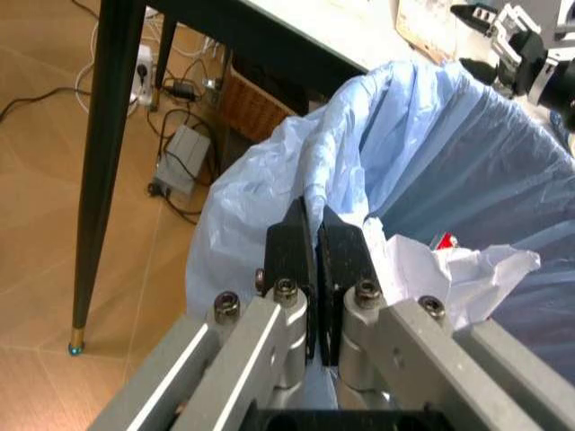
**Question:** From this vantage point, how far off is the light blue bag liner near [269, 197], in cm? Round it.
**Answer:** around 16cm

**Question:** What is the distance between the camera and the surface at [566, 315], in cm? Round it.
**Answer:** around 20cm

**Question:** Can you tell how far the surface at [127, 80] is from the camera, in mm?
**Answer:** around 379mm

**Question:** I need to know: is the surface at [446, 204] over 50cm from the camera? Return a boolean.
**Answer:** false

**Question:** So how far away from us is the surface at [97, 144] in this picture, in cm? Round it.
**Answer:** around 42cm

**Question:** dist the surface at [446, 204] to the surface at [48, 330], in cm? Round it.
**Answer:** around 90cm

